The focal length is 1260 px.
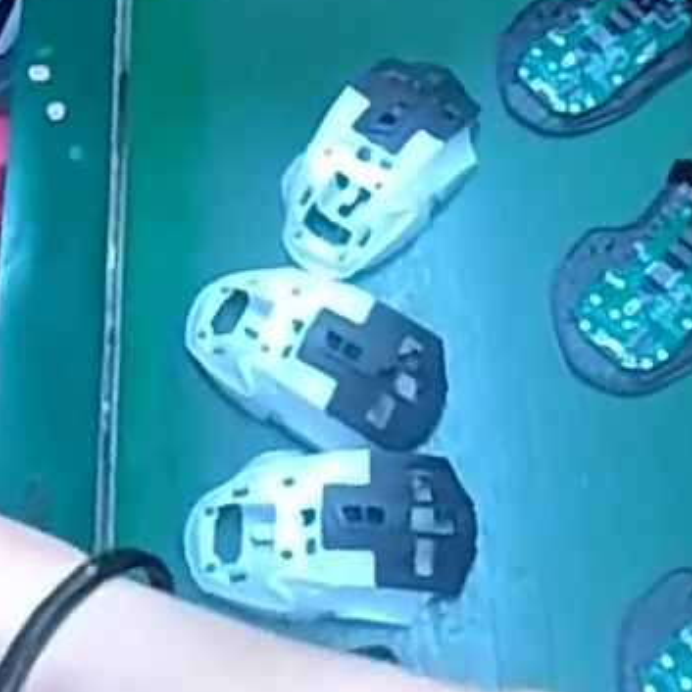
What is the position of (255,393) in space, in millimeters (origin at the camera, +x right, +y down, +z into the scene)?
(-38, 19, 543)

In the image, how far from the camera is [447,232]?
593 mm

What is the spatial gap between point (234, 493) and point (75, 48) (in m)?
0.247

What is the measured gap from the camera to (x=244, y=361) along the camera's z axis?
21.32 inches

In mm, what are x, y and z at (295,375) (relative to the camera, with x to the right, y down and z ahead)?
(-21, 11, 536)

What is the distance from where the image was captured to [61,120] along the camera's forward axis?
60.8cm

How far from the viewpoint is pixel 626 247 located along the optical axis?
574 millimetres

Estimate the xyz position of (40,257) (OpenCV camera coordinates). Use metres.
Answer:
(-0.143, -0.042, 0.592)

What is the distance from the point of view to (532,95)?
603mm

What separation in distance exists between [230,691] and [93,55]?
0.422m

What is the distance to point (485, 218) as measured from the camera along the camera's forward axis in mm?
593

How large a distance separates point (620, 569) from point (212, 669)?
0.985ft

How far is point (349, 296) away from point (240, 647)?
0.281 m

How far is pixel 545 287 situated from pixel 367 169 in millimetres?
98

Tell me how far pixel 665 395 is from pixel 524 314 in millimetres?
71

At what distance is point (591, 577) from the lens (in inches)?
21.13

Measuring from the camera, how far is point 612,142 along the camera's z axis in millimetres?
600

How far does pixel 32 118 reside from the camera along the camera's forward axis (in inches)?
24.08
